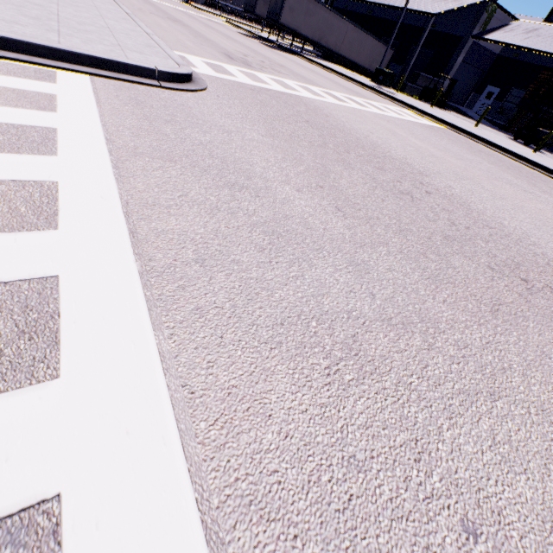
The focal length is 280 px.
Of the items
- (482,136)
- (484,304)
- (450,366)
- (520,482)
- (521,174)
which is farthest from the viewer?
(482,136)

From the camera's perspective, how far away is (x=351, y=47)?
29.7 meters

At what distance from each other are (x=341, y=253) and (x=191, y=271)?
5.73 ft

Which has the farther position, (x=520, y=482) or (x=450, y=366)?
(x=450, y=366)

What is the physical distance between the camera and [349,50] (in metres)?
29.8

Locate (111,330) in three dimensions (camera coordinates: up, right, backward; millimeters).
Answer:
(-356, -1091, -1822)

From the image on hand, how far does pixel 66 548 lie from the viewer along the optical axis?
111 centimetres

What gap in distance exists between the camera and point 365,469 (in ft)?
5.32

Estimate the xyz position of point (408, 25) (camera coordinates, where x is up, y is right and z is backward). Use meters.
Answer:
(27.72, 14.55, -30.53)

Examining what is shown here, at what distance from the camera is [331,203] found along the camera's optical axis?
4.20m

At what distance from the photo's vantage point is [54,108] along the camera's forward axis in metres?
4.02

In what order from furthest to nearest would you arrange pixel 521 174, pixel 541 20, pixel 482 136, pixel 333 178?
pixel 541 20
pixel 482 136
pixel 521 174
pixel 333 178

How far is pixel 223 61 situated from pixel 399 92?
18.6 m

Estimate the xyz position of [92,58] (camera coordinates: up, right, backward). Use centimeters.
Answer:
(447, -378, -567)

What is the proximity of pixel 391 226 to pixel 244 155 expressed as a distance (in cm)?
267

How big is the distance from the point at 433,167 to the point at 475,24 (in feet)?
98.2

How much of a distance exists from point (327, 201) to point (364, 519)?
3.67m

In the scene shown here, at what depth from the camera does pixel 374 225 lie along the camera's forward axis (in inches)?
159

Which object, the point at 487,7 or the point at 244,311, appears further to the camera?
the point at 487,7

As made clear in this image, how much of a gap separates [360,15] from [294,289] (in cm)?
4797

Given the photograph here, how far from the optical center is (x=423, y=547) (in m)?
1.43

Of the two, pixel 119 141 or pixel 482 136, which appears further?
pixel 482 136

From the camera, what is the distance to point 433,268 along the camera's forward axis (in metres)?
3.58
